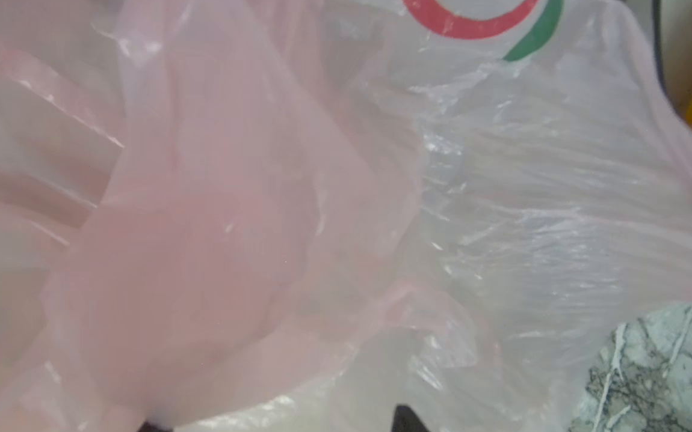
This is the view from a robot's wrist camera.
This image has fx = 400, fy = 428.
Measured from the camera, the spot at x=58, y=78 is 11.9 centimeters away.
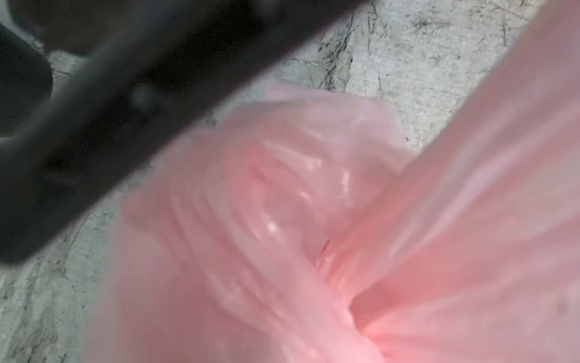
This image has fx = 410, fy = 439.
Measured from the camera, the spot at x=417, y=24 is 29.2 centimeters away.
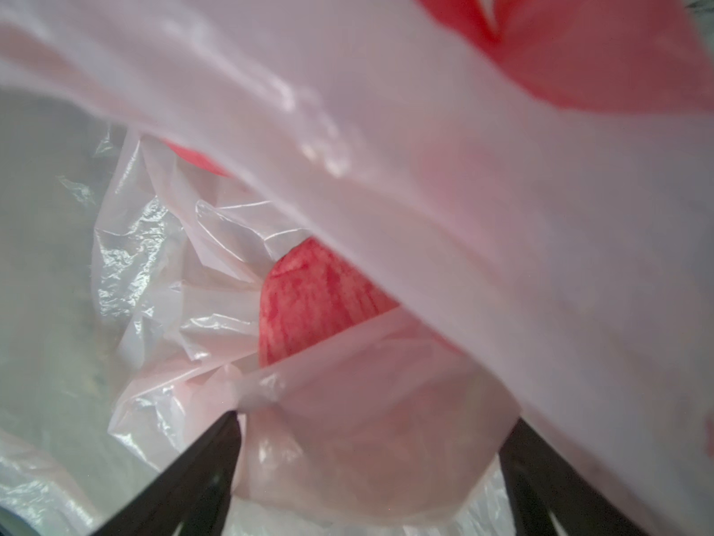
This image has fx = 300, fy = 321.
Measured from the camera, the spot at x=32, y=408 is 25.5 centimeters away.
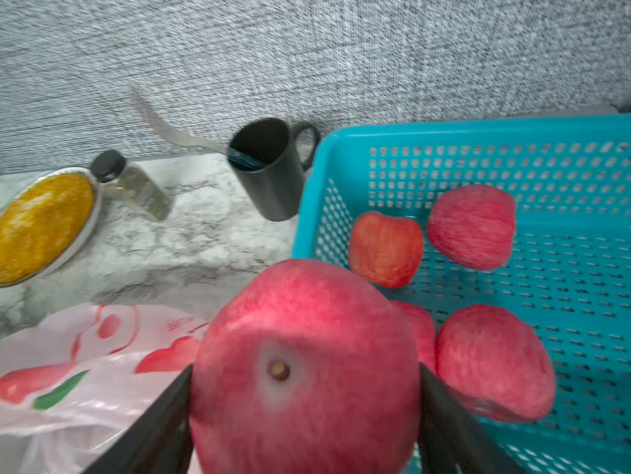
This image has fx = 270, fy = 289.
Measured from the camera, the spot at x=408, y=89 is 37.1 centimeters away.
